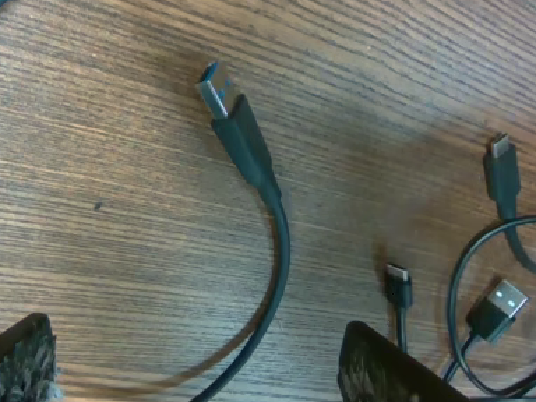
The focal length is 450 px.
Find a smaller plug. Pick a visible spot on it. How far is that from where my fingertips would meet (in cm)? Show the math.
Where the fingertips would meet: pixel (198, 341), depth ≈ 9.5 cm
Smaller plug: pixel (492, 314), depth ≈ 21.5 cm
Forward = object depth - fingertip depth = 21.5 - 9.5 = 12.0 cm
Right of the fingertips ≈ 13.9 cm
Down from the fingertips ≈ 3.0 cm
Distance = sqrt(forward^2 + right^2 + down^2) = sqrt(12.0^2 + 13.9^2 + 3.0^2) = 18.6 cm
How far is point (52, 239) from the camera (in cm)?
14.1
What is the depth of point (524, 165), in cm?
19.0
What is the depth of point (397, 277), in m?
0.189
